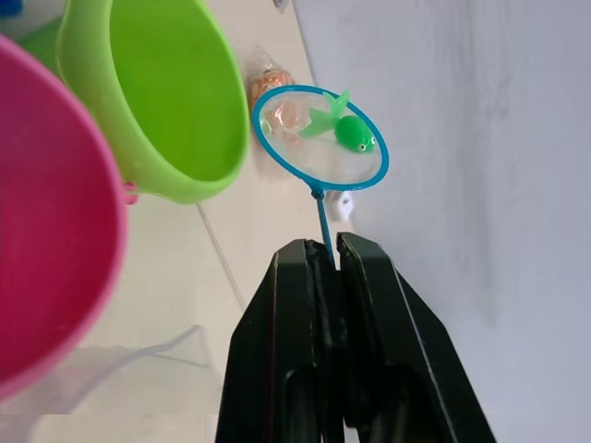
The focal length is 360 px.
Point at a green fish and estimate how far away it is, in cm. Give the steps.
Pixel: (354, 136)
Edges: (310, 109), (368, 126)
Size in pixels = √((368 − 310)² + (126 − 109)²) = 60 px
Physical size ≈ 3.5 cm
Distance from the camera = focal length × physical size / size in pixels = 360 × 3.5 / 60 = 21.0 cm
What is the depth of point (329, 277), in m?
0.074
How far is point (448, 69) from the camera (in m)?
0.510
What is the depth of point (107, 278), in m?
0.134
